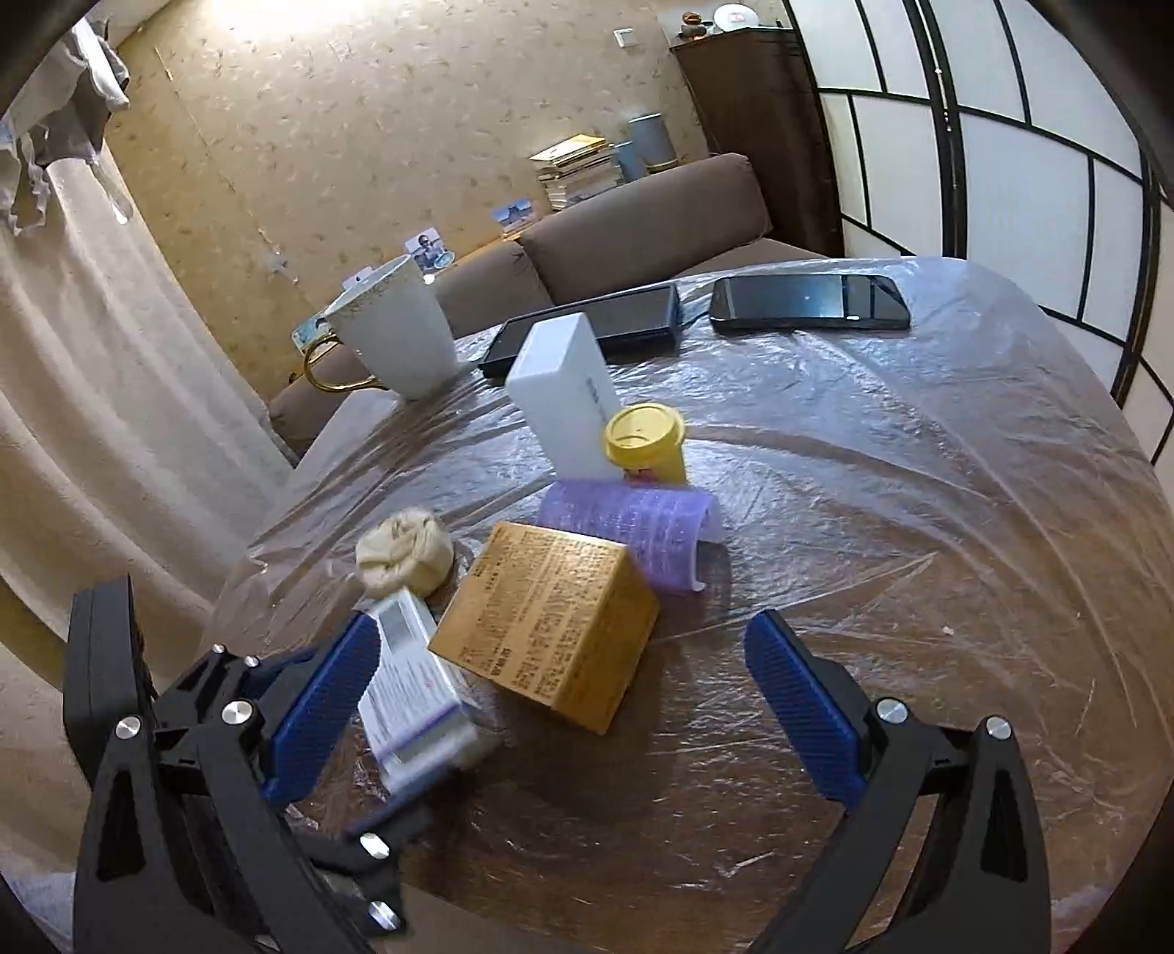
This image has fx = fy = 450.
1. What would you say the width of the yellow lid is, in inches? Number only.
1.4
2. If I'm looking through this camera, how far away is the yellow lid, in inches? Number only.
7.2
